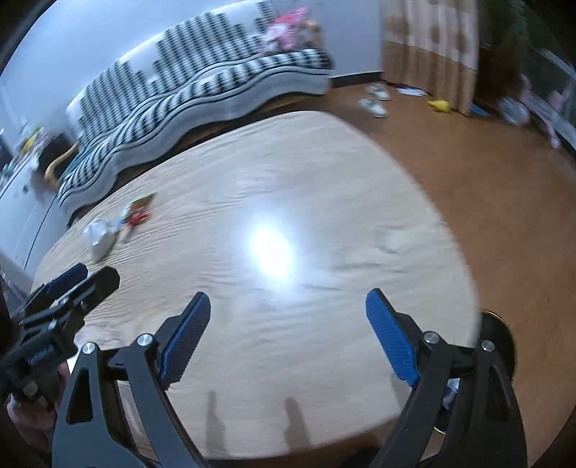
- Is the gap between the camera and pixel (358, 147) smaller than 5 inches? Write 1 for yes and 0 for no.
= 0
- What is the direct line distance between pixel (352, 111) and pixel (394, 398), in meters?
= 1.518
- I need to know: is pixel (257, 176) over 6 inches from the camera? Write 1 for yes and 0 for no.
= 1
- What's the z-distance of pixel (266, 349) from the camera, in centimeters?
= 17.8
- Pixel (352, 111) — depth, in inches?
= 49.3
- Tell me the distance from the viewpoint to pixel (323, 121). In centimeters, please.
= 37.7
